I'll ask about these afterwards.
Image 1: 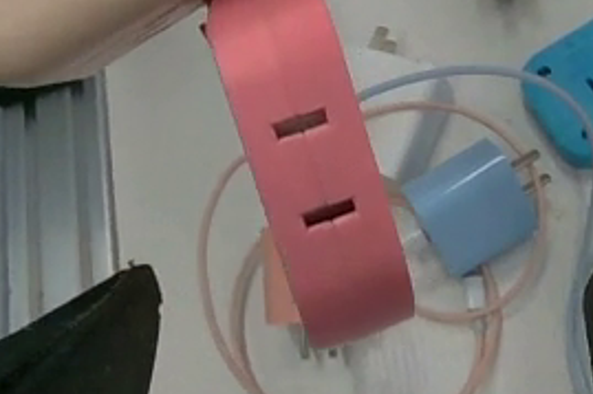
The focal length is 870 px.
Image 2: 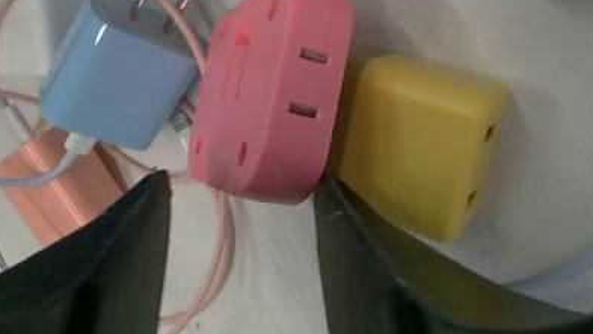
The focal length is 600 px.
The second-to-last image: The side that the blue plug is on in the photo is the right.
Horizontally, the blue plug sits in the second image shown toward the left.
